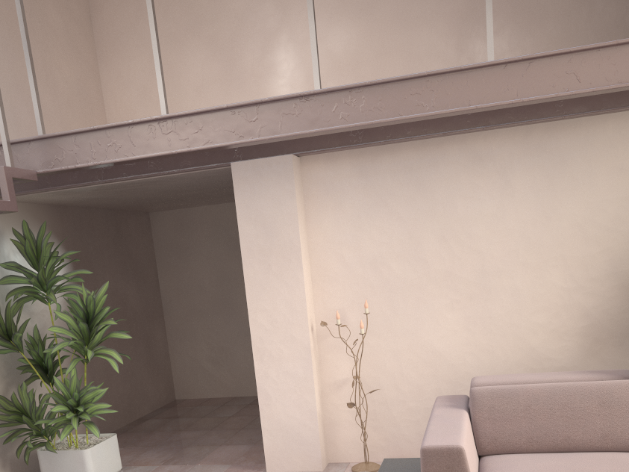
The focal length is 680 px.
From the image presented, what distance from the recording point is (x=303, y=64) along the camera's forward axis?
253 inches

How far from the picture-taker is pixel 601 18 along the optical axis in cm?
584

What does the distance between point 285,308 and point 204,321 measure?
3113 millimetres

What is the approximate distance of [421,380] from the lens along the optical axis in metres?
4.34

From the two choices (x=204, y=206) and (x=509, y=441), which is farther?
(x=204, y=206)

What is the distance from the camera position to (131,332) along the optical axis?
6.68 metres

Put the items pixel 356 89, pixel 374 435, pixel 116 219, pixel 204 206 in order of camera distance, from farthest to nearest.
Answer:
1. pixel 204 206
2. pixel 116 219
3. pixel 374 435
4. pixel 356 89

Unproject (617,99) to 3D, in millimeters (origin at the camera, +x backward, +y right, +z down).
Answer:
(-4083, 1686, -727)

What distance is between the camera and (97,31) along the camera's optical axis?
6.90 metres

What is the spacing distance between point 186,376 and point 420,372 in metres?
3.72

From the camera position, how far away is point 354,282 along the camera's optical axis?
4.45m

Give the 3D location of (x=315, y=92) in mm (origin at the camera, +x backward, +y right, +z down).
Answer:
(-3759, 3, -702)

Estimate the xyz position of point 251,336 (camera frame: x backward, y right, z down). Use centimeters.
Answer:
(-442, -41, 65)

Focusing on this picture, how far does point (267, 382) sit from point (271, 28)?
134 inches

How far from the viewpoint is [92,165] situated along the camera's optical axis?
4072 mm

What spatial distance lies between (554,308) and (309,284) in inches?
60.2

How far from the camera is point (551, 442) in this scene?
3.07 meters

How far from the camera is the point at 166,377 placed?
723 centimetres

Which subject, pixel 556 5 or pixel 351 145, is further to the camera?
pixel 556 5

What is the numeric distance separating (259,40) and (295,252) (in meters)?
2.80

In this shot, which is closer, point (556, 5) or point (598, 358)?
point (598, 358)

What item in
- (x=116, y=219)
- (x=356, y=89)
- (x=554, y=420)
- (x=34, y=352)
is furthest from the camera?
(x=116, y=219)

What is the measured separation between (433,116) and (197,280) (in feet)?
13.9
